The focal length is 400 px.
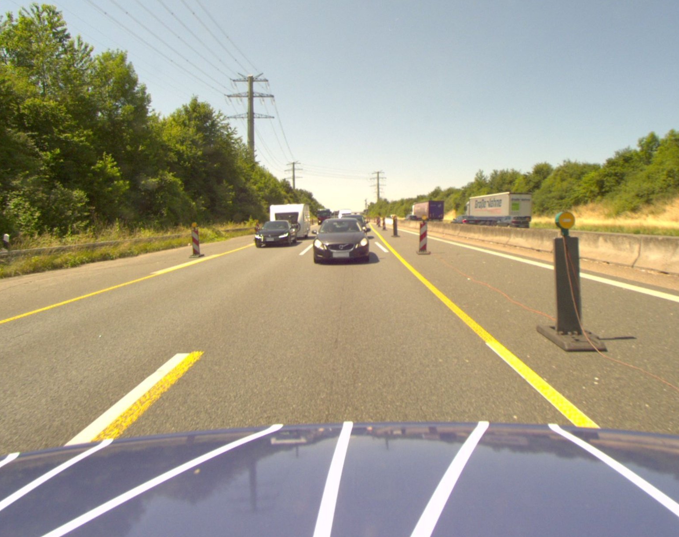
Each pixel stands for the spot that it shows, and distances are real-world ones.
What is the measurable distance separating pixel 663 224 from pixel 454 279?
31.2 metres

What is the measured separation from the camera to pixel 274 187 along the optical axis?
63460 millimetres

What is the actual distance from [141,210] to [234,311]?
26.8 meters

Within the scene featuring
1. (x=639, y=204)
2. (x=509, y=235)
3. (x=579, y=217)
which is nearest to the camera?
(x=509, y=235)

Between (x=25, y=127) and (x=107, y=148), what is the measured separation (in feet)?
23.4

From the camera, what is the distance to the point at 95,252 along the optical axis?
703 inches

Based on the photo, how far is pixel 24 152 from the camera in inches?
810

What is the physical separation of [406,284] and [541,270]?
3.95 meters

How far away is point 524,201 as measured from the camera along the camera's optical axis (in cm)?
4153

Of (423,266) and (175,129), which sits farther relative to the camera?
(175,129)

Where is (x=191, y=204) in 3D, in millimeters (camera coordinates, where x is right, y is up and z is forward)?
(-12795, 5636, 34476)

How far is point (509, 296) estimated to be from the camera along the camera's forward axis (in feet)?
25.2

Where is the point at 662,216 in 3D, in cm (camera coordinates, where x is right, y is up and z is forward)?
(2943, 479, 3545)

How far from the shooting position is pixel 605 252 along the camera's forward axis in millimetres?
11149

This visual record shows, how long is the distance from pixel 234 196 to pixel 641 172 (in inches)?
1839

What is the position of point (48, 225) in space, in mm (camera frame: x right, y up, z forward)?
(-13266, 2015, 18461)

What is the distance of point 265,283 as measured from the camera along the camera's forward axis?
10257 millimetres

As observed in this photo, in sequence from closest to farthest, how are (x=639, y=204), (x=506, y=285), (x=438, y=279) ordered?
(x=506, y=285), (x=438, y=279), (x=639, y=204)

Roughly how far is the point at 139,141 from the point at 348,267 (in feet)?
83.9

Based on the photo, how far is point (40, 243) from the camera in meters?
15.2

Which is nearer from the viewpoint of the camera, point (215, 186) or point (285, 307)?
point (285, 307)

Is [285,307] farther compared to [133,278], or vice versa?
[133,278]

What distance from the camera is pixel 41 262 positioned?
45.4 ft
